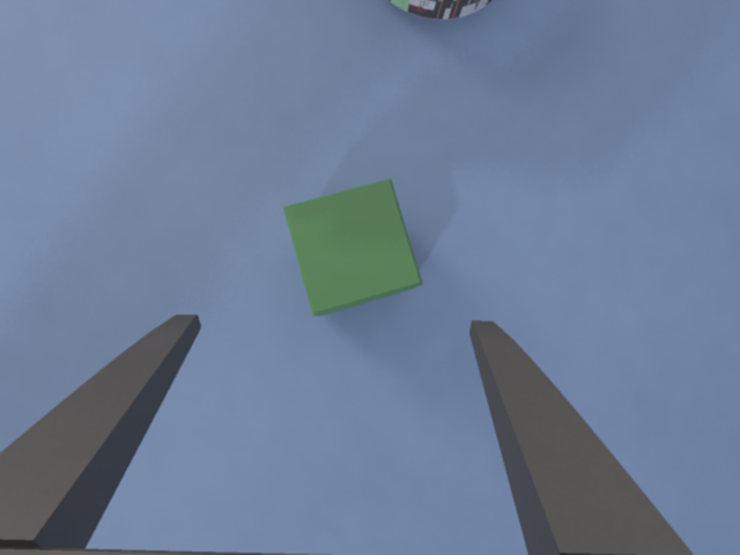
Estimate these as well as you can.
**Question:** Where is the cube left-right relative to the gripper fingers, and how far?
**Answer:** Right: 0.2 cm

**Question:** distance from fingertips to the spot at (451,128)?
**Answer:** 14.4 cm

**Question:** Which is the shorter reach from the fingertips, the spot at (241,352) or the spot at (508,125)?
**Answer:** The spot at (241,352)

**Question:** By how much should the gripper move forward to bring its tips level with the cube?
**Answer:** 5.0 cm

